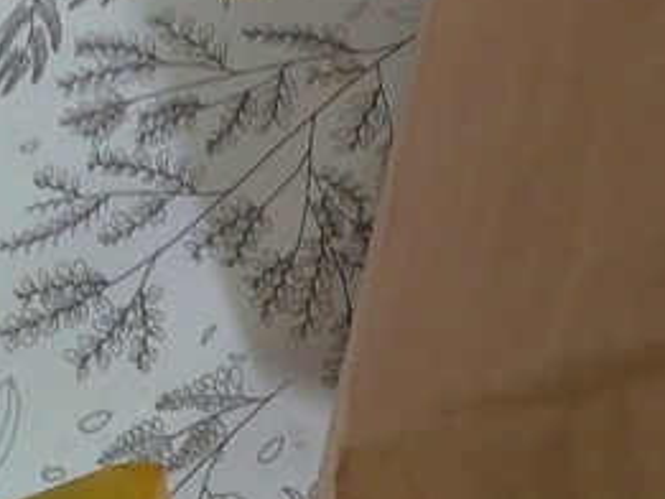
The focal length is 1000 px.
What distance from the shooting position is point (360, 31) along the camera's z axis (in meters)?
0.236

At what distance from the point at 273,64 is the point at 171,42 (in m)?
0.025

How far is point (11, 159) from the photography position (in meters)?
0.223

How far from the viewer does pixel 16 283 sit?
0.215m

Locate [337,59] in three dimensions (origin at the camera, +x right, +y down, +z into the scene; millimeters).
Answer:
(1, -45, 234)

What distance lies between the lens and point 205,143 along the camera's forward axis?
22.6cm

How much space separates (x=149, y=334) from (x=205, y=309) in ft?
0.043

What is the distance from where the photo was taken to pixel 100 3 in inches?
9.24

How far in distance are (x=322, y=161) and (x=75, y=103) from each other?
5.9 centimetres

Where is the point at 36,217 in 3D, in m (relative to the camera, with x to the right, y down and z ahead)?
(-0.066, -0.007, 0.219)

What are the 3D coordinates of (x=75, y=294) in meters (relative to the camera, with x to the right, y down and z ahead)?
(-0.056, 0.010, 0.215)

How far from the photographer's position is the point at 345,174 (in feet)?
0.740

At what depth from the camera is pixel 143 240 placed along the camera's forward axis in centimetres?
21.9

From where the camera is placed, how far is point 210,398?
0.691 feet

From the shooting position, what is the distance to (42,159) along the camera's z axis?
22.3 cm
